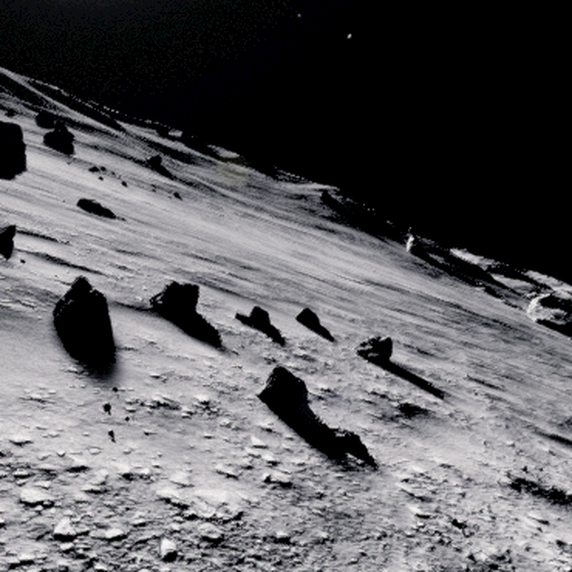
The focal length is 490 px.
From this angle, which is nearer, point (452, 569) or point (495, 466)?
point (452, 569)

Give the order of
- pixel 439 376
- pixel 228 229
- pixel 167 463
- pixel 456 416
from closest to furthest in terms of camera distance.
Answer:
pixel 167 463 → pixel 456 416 → pixel 439 376 → pixel 228 229

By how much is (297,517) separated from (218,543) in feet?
1.28

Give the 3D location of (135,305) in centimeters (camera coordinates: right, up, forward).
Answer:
(-119, -15, 385)

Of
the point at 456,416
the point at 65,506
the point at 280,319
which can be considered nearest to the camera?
the point at 65,506

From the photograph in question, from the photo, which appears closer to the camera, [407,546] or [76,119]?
[407,546]

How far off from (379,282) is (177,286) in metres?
19.7

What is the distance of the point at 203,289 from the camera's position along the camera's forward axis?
5.78m

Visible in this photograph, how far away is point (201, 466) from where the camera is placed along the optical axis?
1.86 metres

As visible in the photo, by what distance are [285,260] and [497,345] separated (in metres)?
7.15

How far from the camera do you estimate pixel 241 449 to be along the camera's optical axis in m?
2.13

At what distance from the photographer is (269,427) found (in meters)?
2.50

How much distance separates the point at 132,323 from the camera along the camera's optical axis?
3.33 meters

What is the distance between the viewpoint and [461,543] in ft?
6.77

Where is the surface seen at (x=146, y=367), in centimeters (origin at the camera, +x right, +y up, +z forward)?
(-75, -43, 264)

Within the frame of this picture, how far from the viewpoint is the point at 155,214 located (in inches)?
603

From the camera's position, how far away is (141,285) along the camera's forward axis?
15.4 ft

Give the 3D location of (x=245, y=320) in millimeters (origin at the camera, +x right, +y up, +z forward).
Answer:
(-406, -337, 4846)

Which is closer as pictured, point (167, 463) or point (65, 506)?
point (65, 506)

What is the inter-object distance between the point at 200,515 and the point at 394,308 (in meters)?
13.4

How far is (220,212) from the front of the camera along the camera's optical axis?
2795cm

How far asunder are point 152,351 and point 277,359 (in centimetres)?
124

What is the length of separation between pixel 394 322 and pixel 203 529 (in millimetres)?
9965
